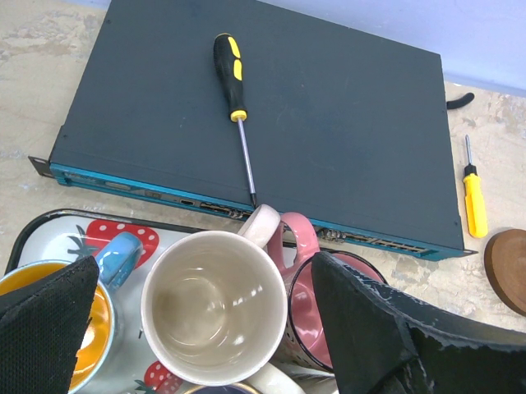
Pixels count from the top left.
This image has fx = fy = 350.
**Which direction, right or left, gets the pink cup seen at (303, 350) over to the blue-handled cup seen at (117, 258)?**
left

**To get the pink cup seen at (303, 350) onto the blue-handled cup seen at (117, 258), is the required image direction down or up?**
up

